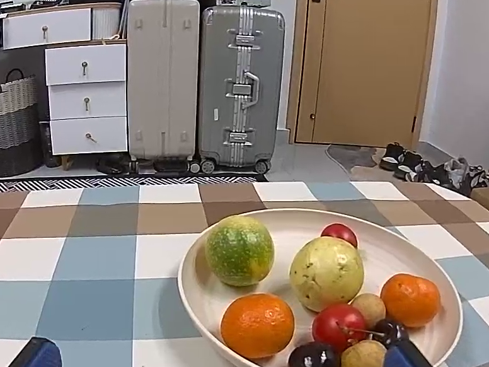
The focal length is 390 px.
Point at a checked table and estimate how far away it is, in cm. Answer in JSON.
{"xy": [82, 288], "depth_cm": 26.2}
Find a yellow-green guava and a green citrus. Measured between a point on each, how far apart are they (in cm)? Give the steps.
Yellow-green guava: pixel (326, 273), depth ≈ 22.8 cm
Green citrus: pixel (239, 250), depth ≈ 24.7 cm
Gap across the image ≈ 5.3 cm
Depth gap = 24.7 - 22.8 = 1.9 cm
Distance = sqrt(gap across the image^2 + depth gap^2) = sqrt(5.3^2 + 1.9^2) = 5.6 cm
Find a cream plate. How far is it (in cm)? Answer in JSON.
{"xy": [444, 294], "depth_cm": 23.8}
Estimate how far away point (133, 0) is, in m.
1.313
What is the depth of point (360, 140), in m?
2.317
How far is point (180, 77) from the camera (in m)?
1.488
